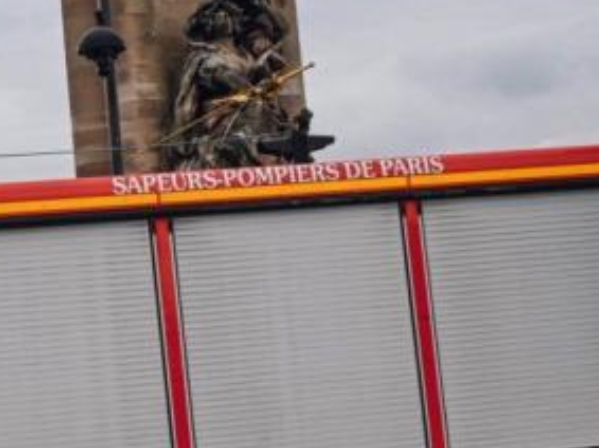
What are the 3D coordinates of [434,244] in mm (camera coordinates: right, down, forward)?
(854, 128, 12024)

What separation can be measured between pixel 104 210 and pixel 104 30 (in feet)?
28.1

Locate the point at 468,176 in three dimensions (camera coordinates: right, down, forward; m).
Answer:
(1.08, -0.30, 12.16)

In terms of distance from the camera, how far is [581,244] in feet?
40.5

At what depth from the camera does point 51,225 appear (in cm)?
1136

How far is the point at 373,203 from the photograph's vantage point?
1196 cm

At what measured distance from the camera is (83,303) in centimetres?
1137

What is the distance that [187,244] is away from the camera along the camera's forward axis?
11.6 m

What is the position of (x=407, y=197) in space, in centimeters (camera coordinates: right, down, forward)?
(68, -17, 1201)

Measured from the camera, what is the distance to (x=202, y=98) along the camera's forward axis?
25718 millimetres

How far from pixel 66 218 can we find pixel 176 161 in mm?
14241

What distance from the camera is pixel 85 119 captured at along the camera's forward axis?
27.5 metres

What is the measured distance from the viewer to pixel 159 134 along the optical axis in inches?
1025

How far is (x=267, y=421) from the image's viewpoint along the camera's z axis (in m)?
11.5

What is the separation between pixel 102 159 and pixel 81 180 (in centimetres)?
1562

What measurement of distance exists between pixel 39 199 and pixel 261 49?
15.3 metres

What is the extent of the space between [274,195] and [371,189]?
25.3 inches

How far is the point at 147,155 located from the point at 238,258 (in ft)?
46.6
